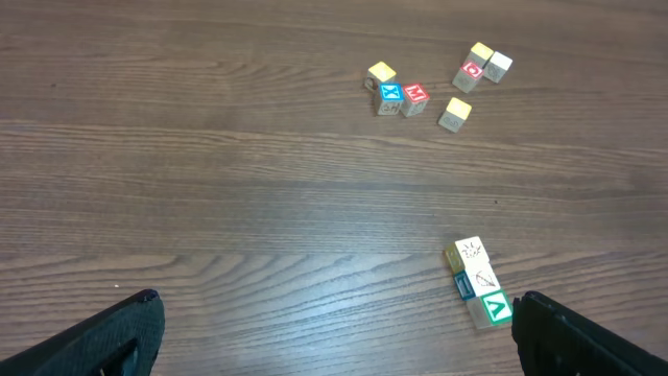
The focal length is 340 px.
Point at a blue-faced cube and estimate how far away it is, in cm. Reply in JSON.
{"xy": [388, 99], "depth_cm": 45.3}
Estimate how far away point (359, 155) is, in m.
0.440
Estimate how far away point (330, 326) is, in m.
0.338
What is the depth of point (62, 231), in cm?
34.3
